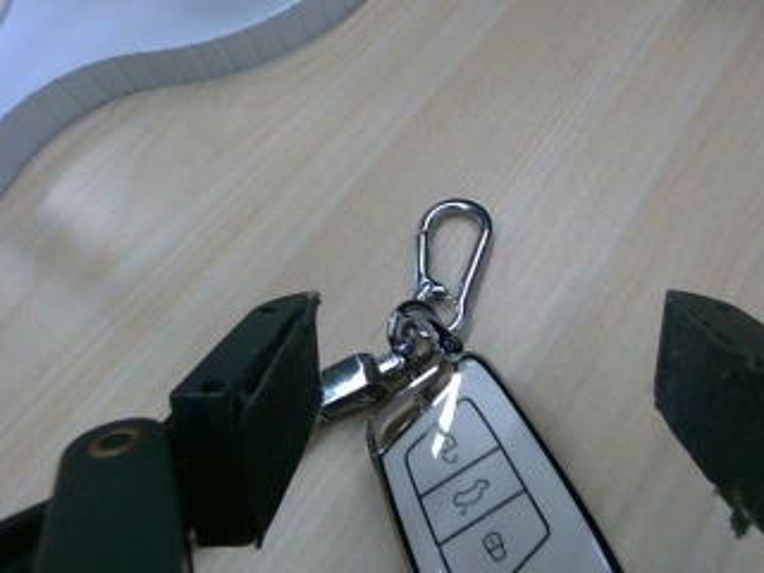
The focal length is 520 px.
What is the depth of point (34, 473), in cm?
13.8
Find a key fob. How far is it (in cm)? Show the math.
Position in the image: (488, 512)
Edges: (401, 544), (551, 454)
Span in pixels = √((551 - 401)² + (544 - 454)²) = 175 px
Real span ≈ 3.8 cm
Distance = focal length · real span / span in pixels = 520 · 3.8 / 175 = 11.3 cm
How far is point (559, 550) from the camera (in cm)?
10.6
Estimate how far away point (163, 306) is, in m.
0.156
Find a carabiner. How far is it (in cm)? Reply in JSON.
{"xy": [433, 292], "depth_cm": 14.5}
